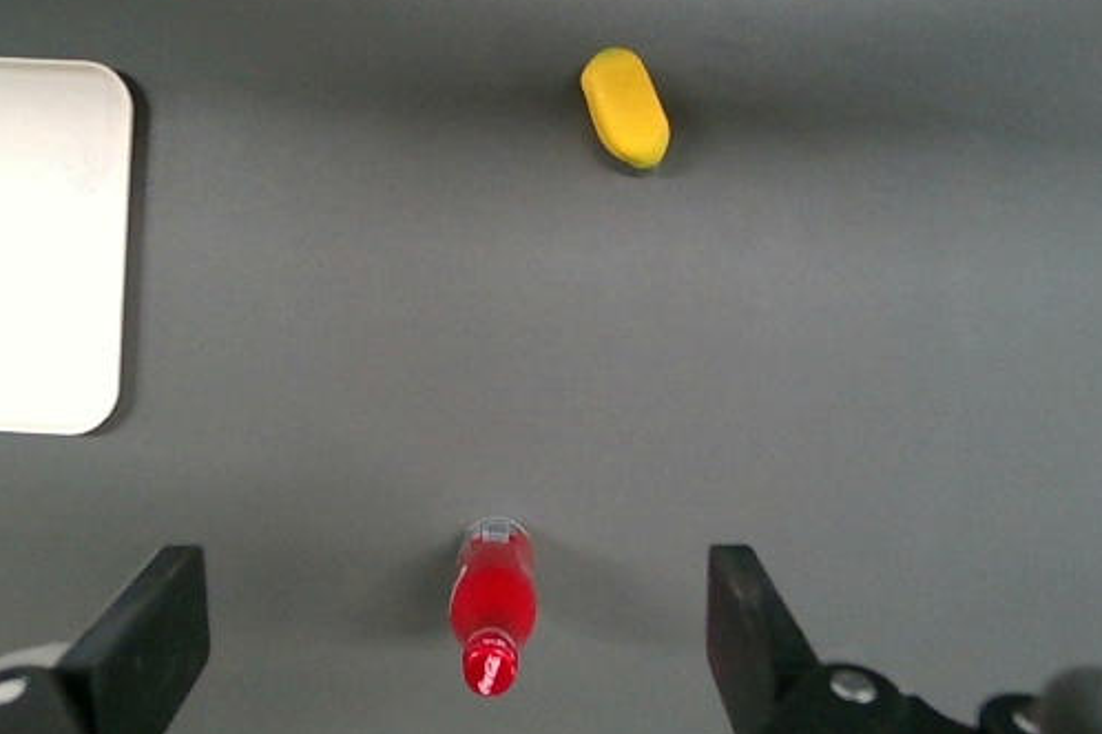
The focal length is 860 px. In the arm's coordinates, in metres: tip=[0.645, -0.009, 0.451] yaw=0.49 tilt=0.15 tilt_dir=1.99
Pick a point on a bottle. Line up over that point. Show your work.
Bottle: at (494, 593)
Spot straight below the gripper: (486, 357)
Error right in the picture ≈ 0.004 m
Error up in the picture ≈ -0.124 m
Picture right, in the arm's axes = (cos(yaw), sin(yaw)) = (cos(0.49), sin(0.49)) = (0.882, 0.471)
Picture up, in the arm's axes = (-sin(yaw), cos(yaw)) = (-0.471, 0.882)
Move = error right × picture right + error up × picture up = 0.004 × (0.882, 0.471) + (-0.124) × (-0.471, 0.882) = (0.062, -0.107) m
Target = tip + move = (0.645, -0.009) + (0.062, -0.107) = (0.707, -0.116) m
Length of the move = √(0.062² + (-0.107)²) = 0.124 m
Lined up before moving (within 0.02 m)? 0.124 ≥ 0.02, so no
